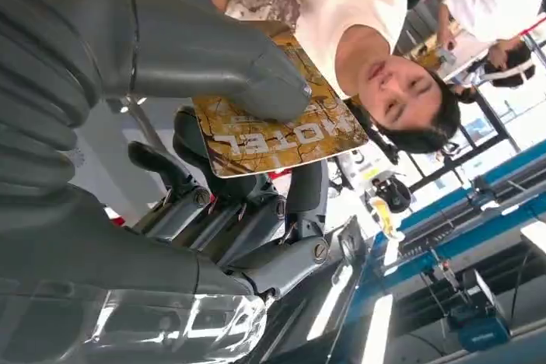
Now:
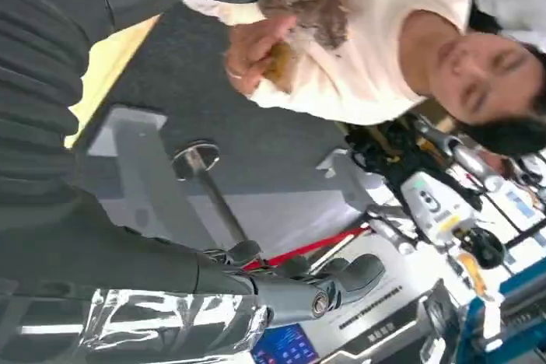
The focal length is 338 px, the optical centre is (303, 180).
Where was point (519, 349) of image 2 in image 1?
[409, 273]
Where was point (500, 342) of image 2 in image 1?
[396, 268]
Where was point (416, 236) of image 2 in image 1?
[341, 182]
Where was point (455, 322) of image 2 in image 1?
[362, 252]
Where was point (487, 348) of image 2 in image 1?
[385, 273]
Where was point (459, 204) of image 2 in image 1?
[380, 158]
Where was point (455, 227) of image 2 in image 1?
[374, 177]
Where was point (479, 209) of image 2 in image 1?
[395, 163]
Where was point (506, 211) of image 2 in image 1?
[416, 158]
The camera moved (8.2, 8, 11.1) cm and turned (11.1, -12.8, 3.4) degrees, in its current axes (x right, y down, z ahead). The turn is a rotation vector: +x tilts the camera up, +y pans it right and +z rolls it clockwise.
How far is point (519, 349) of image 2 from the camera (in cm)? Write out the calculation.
Match in image 1: (409, 273)
Lens distortion: small
With the camera's turn undone = (409, 273) rotated by (-11.1, 12.8, -3.4) degrees = (522, 354)
Disparity in y = 354 - 349 = 5 px, too small to triangulate
Depth by eye ≈ 335.6 cm
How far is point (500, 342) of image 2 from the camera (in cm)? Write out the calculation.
Match in image 1: (396, 268)
Lens distortion: small
With the camera's turn undone = (396, 268) rotated by (-11.1, 12.8, -3.4) degrees = (504, 347)
Disparity in y = 347 - 342 = 5 px, too small to triangulate
Depth by eye ≈ 358.3 cm
